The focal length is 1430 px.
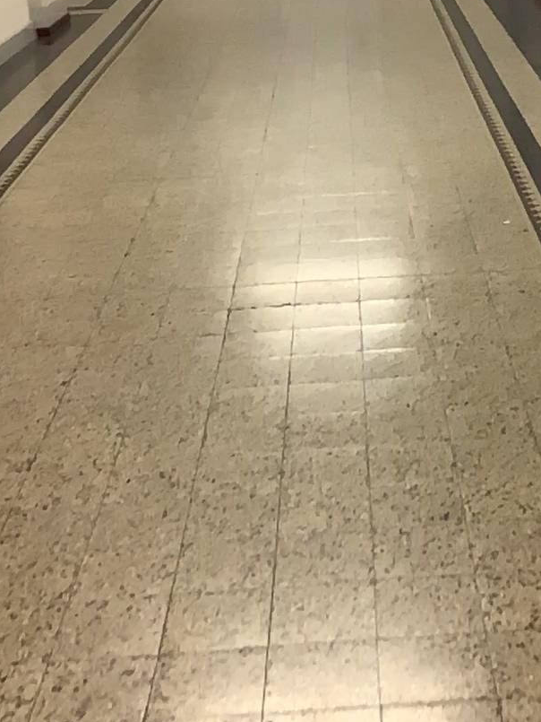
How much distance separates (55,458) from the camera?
353cm

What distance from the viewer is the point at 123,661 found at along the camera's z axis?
106 inches

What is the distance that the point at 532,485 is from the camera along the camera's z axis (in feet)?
10.5

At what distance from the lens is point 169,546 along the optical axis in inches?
122

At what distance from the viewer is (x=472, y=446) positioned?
341 centimetres

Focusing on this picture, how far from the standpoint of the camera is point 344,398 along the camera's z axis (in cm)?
372

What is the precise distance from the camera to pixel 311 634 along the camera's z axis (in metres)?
2.73

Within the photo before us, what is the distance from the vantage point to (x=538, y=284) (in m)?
4.36
